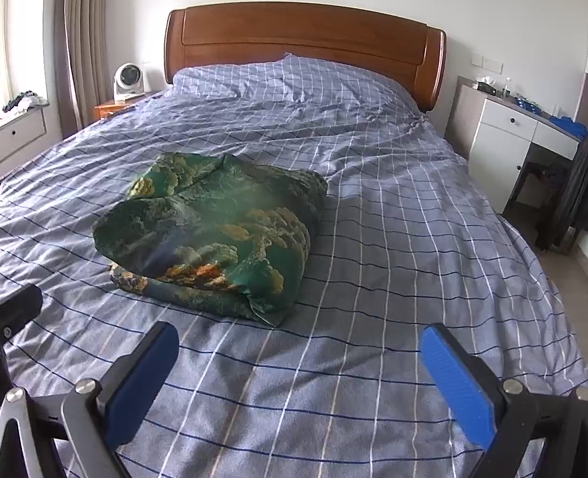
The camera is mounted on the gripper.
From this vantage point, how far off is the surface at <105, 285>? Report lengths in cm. 37.3 cm
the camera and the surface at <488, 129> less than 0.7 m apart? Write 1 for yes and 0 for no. 0
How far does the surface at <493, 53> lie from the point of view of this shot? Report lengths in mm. 1363 mm
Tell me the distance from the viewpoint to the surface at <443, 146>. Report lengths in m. 1.042 m
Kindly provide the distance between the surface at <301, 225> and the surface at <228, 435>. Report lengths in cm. 27.5 cm
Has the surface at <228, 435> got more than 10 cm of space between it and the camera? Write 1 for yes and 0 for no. 1
